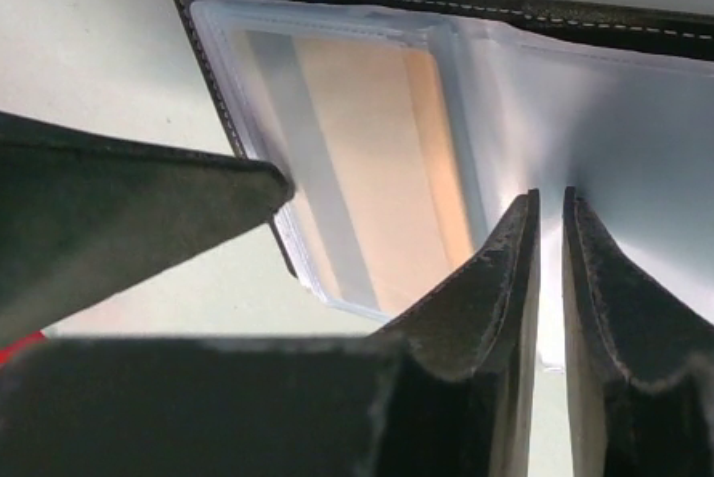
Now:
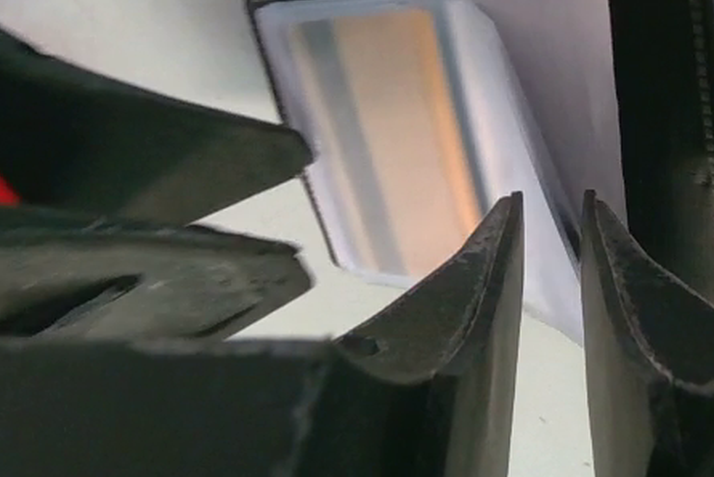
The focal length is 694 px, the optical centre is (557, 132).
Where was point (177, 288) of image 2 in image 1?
hidden
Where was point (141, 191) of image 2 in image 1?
[66, 251]
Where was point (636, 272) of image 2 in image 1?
on the gripper
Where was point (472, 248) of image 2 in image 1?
on the gripper
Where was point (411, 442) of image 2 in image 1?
on the gripper
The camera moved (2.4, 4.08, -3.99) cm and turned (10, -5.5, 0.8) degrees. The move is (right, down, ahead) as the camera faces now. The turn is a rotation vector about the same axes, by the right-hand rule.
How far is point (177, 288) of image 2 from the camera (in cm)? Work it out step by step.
Same point in image 1: hidden, so can't triangulate
Depth by eye: about 15.1 cm
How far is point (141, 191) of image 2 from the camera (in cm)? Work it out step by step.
Same point in image 1: (66, 251)
Lens distortion: too large to triangulate
Depth by eye: about 20.6 cm
